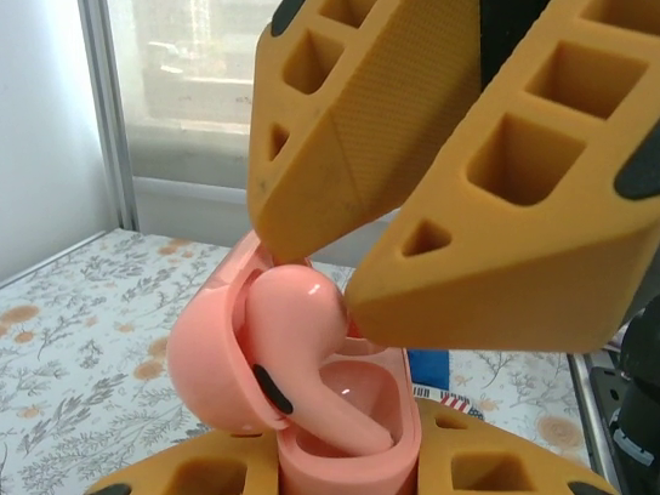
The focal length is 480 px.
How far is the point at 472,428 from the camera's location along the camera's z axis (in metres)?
0.079

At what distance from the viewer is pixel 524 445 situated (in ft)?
0.242

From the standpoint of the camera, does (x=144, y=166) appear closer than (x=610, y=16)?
No

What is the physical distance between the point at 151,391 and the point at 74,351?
120 mm

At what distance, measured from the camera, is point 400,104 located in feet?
0.277

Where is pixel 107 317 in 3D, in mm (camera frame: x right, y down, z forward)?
(-268, 84, 575)

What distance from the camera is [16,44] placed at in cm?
65.5

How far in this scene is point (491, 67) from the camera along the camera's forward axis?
98 millimetres

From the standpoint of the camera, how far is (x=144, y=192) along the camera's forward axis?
90.1cm

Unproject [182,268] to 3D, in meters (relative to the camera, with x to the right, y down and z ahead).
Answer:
(-0.214, 0.031, 0.695)

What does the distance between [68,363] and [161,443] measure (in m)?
0.165

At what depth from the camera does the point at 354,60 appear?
74 millimetres

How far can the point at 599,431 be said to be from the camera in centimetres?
42.0

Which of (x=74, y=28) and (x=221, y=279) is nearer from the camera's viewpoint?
(x=221, y=279)

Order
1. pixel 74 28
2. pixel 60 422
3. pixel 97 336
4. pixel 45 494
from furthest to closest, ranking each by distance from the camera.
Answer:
pixel 74 28 → pixel 97 336 → pixel 60 422 → pixel 45 494

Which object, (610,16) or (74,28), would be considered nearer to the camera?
(610,16)

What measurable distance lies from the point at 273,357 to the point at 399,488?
0.079 feet

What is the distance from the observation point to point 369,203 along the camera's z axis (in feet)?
0.300

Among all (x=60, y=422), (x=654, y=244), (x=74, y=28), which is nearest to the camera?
(x=654, y=244)

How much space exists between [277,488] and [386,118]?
0.062 metres

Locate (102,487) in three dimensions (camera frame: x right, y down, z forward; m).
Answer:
(-0.032, 0.034, 0.066)

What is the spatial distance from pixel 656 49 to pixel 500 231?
2.6cm

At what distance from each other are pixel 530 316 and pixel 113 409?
458 millimetres
